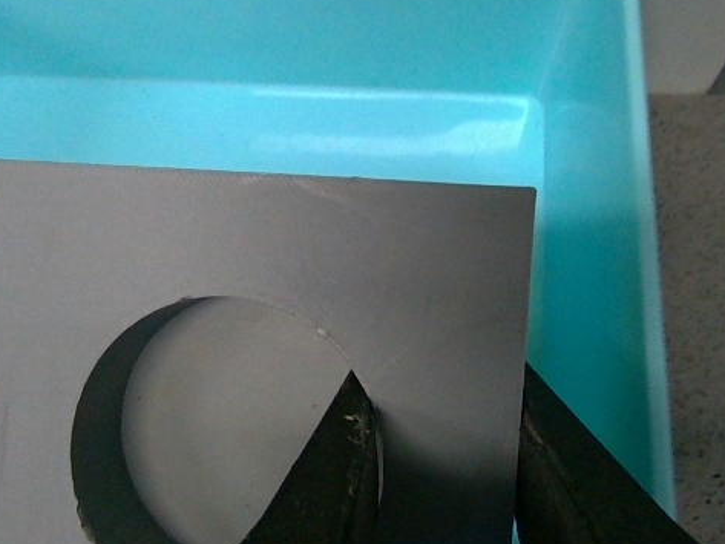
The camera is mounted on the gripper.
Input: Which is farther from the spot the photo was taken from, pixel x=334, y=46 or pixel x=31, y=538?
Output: Pixel x=334, y=46, I'd say.
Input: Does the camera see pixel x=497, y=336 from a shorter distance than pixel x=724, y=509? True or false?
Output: true
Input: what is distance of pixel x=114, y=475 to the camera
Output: Maybe 10.2 cm.
